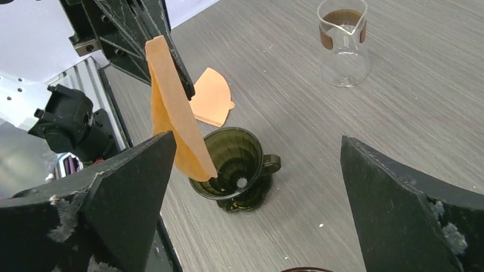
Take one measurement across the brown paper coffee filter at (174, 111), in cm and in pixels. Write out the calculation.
True size ≈ 2.2 cm
Edges: (152, 120), (189, 106)
Size in the image = sqrt((189 - 152)^2 + (120 - 106)^2) = 40 px
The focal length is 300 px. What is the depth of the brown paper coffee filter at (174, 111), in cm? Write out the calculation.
Depth = focal length * true size / size in the image = 300 * 2.2 / 40 = 16.5 cm
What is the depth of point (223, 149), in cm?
44.5
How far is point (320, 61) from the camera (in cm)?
57.0
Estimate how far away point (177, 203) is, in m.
0.472
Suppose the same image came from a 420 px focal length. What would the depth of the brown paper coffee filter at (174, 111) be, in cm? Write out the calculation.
Depth = focal length * true size / size in the image = 420 * 2.2 / 40 = 23.1 cm
